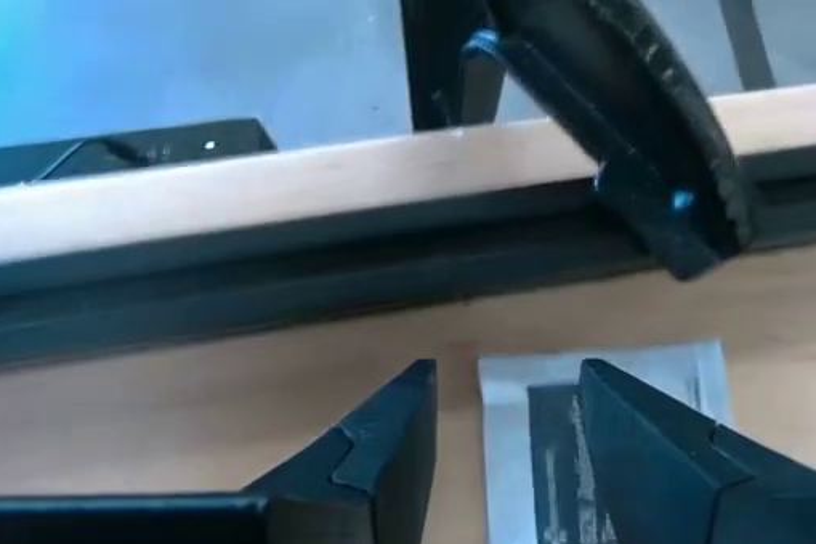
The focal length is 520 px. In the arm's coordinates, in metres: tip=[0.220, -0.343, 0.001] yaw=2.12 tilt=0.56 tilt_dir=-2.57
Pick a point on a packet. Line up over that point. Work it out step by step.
Packet: pixel (555, 458)
Going straight down, the gripper lands at: (512, 378)
Error right in the picture ≈ 0.009 m
Error up in the picture ≈ -0.017 m
Picture right, in the arm's axes = (cos(yaw), sin(yaw)) = (cos(2.12), sin(2.12)) = (-0.522, 0.853)
Picture up, in the arm's axes = (-sin(yaw), cos(yaw)) = (-0.853, -0.522)
Move = error right × picture right + error up × picture up = 0.009 × (-0.522, 0.853) + (-0.017) × (-0.853, -0.522) = (0.010, 0.017) m
Target = tip + move = (0.220, -0.343) + (0.010, 0.017) = (0.230, -0.326) m
Length of the move = √(0.010² + 0.017²) = 0.01972 m
Lined up to begin with (within 0.02 m)? 0.01972 < 0.02, so yes
